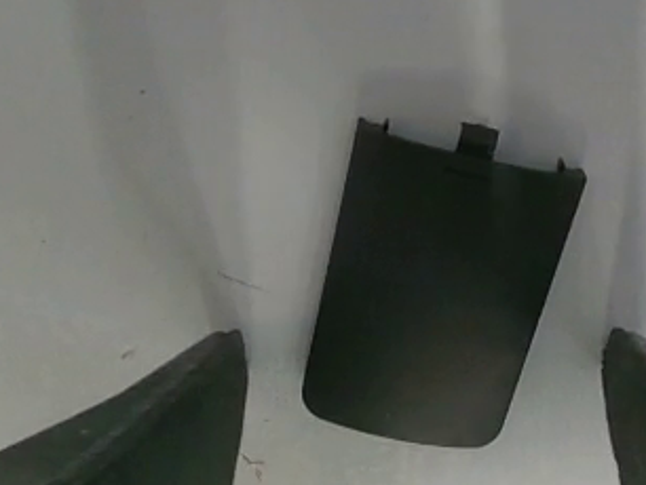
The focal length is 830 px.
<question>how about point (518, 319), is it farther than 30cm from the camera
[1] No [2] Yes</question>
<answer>[1]</answer>
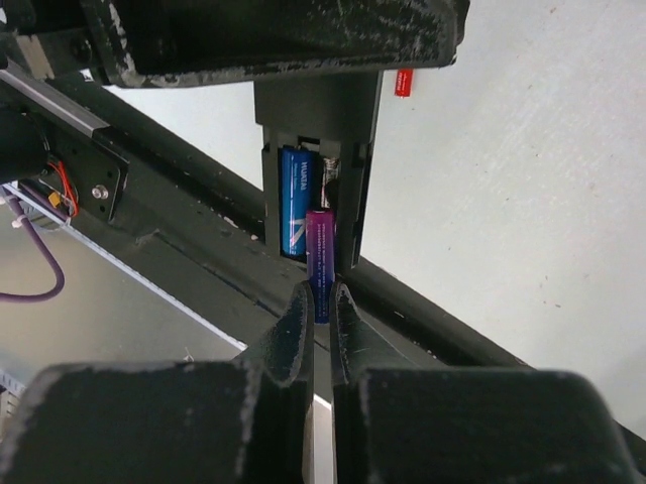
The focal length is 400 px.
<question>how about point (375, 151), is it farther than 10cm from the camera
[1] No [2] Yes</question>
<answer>[2]</answer>
